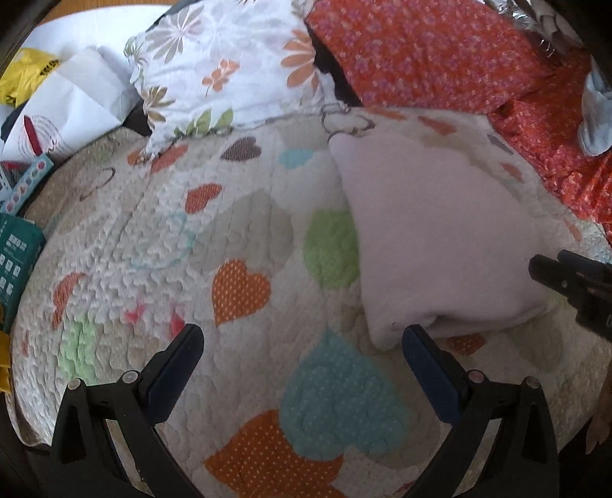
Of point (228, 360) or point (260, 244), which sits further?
point (260, 244)

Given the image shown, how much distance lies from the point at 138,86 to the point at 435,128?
705 millimetres

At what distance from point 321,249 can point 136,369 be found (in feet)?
0.650

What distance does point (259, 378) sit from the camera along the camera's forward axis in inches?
5.68

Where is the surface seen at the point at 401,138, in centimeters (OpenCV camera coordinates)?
(13.8, -16.6, 28.1)

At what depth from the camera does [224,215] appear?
0.844 feet

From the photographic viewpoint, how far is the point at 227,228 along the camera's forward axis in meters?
0.243

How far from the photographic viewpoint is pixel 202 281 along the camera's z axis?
7.87 inches

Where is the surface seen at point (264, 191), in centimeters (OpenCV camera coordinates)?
(-4.8, -7.9, 27.7)

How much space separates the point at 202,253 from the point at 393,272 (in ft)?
0.593

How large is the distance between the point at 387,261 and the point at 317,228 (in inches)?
3.92

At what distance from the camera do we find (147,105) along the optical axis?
0.361 m

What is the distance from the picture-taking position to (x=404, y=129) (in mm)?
357

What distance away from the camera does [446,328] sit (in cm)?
13.0

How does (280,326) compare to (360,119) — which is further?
(360,119)

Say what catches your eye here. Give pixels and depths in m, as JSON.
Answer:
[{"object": "floral pillow", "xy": [225, 68], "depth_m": 0.331}]

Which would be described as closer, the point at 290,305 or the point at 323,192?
the point at 290,305

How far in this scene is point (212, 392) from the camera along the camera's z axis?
0.451 ft
